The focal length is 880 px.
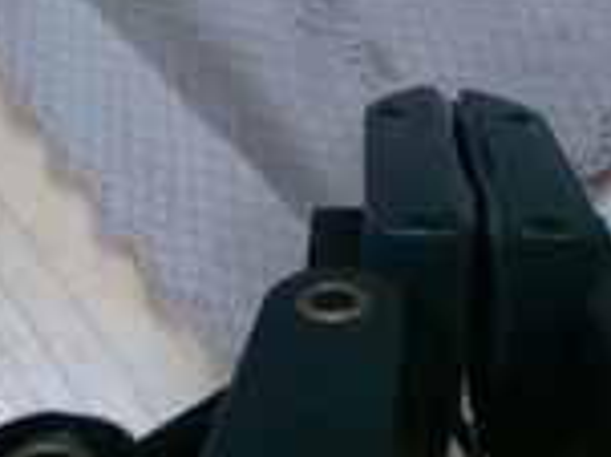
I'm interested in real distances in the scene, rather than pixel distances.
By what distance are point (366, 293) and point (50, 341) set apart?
6.9 centimetres

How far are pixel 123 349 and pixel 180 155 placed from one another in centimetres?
2.7

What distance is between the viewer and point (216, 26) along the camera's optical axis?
12.2 cm

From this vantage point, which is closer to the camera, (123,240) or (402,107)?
(402,107)

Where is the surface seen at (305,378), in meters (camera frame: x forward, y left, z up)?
(0.062, 0.000, -0.010)

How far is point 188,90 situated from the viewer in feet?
0.410

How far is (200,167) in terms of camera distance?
4.61 inches

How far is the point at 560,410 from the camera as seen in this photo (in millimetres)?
76

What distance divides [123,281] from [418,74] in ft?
0.160

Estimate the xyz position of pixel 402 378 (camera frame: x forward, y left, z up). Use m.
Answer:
(0.066, -0.007, -0.011)

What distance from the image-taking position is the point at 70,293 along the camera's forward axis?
128 mm

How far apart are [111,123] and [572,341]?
2.98 inches

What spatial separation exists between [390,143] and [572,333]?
0.026 m

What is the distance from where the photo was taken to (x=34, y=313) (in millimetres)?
128

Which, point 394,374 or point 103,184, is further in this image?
point 103,184

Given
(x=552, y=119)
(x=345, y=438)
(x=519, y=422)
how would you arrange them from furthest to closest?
1. (x=552, y=119)
2. (x=519, y=422)
3. (x=345, y=438)

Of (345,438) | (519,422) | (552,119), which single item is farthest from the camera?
(552,119)

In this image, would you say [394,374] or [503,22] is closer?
[394,374]

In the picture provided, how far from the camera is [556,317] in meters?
0.074

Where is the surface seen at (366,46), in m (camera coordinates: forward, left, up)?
(0.117, -0.008, 0.025)

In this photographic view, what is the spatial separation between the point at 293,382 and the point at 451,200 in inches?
0.99

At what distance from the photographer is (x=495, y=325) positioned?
0.250 feet

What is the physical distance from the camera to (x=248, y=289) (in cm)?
10.6
